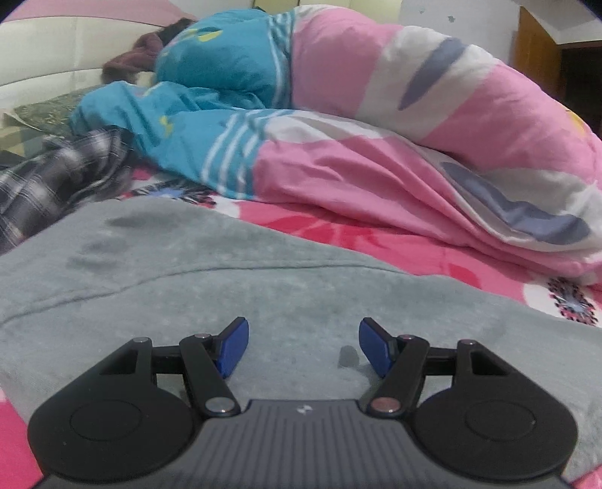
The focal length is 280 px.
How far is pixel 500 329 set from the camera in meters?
0.192

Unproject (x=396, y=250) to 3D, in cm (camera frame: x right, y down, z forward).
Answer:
(10.3, -0.7, 30.2)

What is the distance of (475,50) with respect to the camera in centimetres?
23.9

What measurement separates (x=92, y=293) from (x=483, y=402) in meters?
0.205

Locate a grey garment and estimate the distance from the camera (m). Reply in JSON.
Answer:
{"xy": [233, 285], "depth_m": 0.182}

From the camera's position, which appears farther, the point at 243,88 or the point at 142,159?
the point at 243,88

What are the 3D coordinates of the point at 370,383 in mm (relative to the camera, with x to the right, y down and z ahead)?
(33, 63, 126)

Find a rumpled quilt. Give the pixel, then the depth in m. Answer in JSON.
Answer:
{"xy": [376, 149], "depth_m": 0.320}

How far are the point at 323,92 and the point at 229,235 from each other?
0.334m

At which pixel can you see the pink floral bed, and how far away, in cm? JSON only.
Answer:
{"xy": [338, 229], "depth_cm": 32.5}

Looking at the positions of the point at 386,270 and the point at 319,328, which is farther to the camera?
the point at 386,270

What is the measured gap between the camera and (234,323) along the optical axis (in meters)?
0.123

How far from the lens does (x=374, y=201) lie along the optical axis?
33.3 centimetres

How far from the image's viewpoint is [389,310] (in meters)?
0.195

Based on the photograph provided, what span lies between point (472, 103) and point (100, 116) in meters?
0.580

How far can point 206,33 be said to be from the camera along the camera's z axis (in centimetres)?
47.6

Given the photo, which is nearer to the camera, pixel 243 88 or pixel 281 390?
pixel 281 390

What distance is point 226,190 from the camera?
0.349m

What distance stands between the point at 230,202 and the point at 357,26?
33.1 cm

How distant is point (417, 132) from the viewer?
1.071 feet
